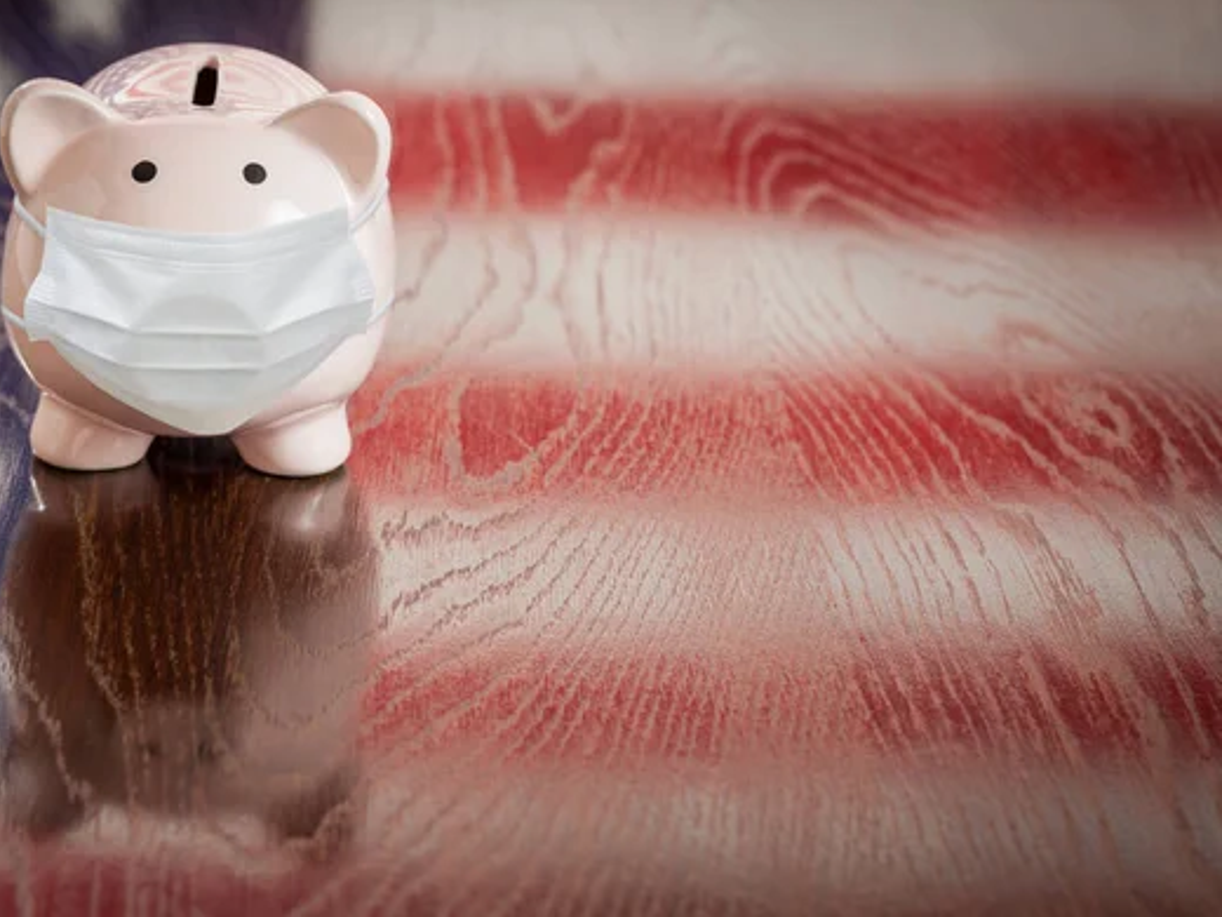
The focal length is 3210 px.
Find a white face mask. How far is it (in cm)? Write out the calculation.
Position in the image: (200, 311)
Edge pixels: (8, 316), (379, 311)
Size in pixels = sqrt((379 - 8)^2 + (316 - 311)^2) = 371 px
Physical size: about 10.8 cm
Distance = focal length * physical size / size in pixels = 3210 * 10.8 / 371 = 93.4 cm
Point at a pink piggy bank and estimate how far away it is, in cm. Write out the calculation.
Position in the image: (198, 257)
Edge pixels: (184, 45), (203, 436)
Size in pixels = sqrt((203 - 184)^2 + (436 - 45)^2) = 391 px
Physical size: about 11.5 cm
Distance = focal length * physical size / size in pixels = 3210 * 11.5 / 391 = 94.4 cm
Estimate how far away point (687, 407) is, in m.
1.085
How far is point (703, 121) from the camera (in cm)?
140.0
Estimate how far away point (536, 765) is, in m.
0.866
